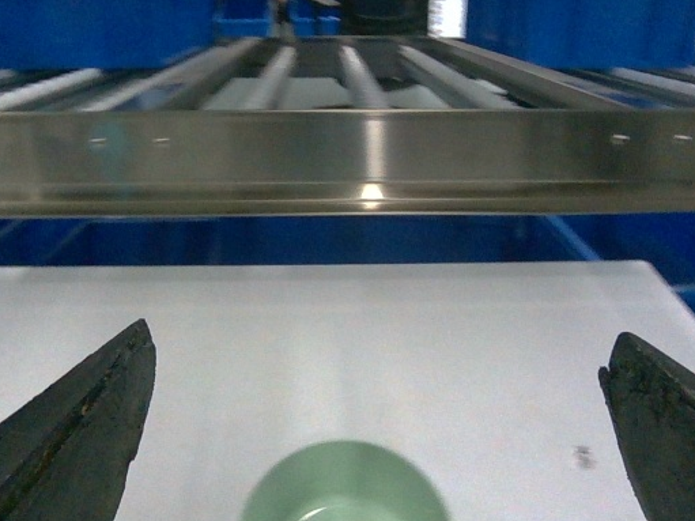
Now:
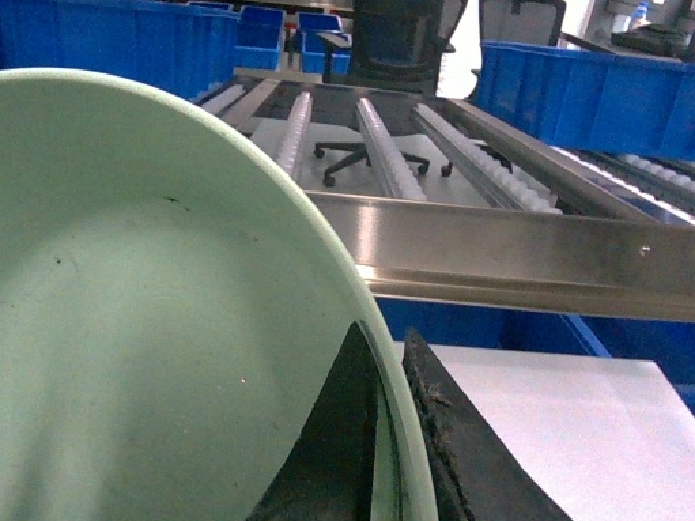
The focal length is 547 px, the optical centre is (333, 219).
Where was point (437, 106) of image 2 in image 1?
[423, 47]
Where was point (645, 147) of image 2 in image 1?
[633, 59]
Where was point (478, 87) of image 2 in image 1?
[466, 27]
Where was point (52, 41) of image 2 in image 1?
[19, 12]
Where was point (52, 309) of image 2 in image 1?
out of view
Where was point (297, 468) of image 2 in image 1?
on the gripper
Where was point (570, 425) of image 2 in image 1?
[557, 323]
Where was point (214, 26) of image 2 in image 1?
out of view
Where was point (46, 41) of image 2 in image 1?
[13, 13]
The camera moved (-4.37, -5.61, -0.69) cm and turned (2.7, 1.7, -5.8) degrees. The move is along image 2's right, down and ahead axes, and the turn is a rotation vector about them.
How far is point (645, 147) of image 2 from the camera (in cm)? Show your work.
In image 1: (633, 59)
Lens distortion: small
Corrected for the turn = (633, 59) rotated by (-2.7, -1.7, 5.8) degrees = (622, 118)
Parallax in y = 118 - 147 = -29 px
Pixels from centre = 118 - 219 = -101 px
Depth = (focal length * move down - pixels from centre * move ahead) / parallax = (547 * (-5.61) - (-101) * (-0.69)) / (-29) = (-3068.67 - 69.69) / (-29) = -3138.36 / (-29) = 108.2 cm
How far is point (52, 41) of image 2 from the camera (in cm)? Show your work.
In image 1: (19, 12)
Lens distortion: small
Corrected for the turn = (19, 12) rotated by (-2.7, -1.7, 5.8) degrees = (24, 7)
Parallax in y = 7 - 41 = -34 px
Pixels from centre = 7 - 219 = -212 px
Depth = (focal length * move down - pixels from centre * move ahead) / parallax = (547 * (-5.61) - (-212) * (-0.69)) / (-34) = (-3068.67 - 146.28) / (-34) = -3214.95 / (-34) = 94.6 cm
